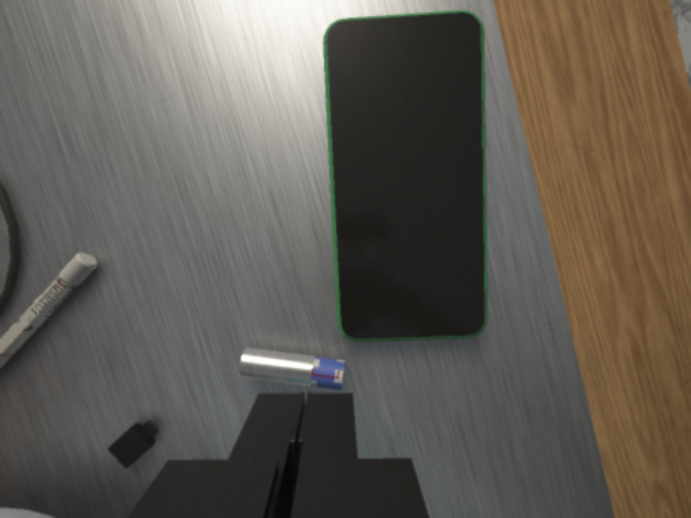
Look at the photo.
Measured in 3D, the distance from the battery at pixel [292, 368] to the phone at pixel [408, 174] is 10.7 centimeters.
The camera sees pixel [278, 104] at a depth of 16.8 centimeters.
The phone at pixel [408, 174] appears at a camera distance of 16.1 centimeters.
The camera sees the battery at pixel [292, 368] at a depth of 16.5 centimeters.
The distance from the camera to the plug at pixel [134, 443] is 18.0 centimeters.
